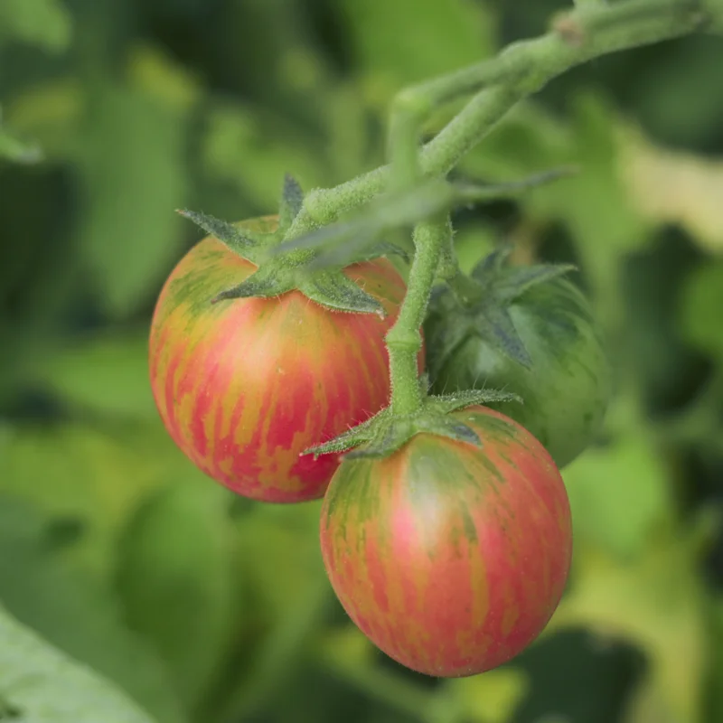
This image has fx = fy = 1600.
**Need depth of the green unripe tomato near [549, 371] from the camera. (Unit: centimetres) Answer in JSON.**
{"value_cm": 24.3}

**Is it the case that the calyx near [290, 262] is closer to the camera than the green leaf near [181, 581]? Answer in JSON.**
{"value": true}

**How far is the tomato cluster near [409, 504] to the spot at [720, 74] in centimetres? Answer in JSON.**
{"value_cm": 28.8}

**What is the depth value of the tomato cluster near [409, 504] in centimetres? Answer in JSON.**
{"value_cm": 20.8}

**At what distance from the camera does the tomato near [266, 373] appear in centimetres? Answer in JSON.**
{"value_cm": 21.6}

